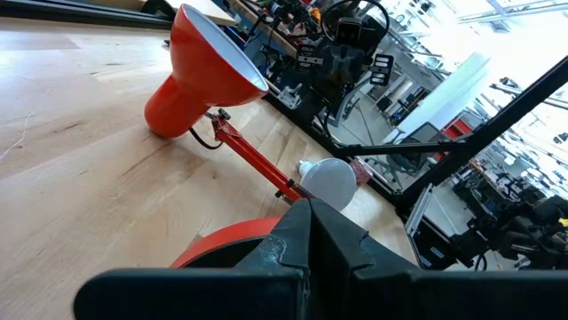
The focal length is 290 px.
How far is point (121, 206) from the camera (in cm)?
24.4
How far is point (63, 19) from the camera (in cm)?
39.1
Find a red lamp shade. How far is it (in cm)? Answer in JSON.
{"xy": [216, 78], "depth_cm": 26.4}
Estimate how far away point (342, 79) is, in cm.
53.0
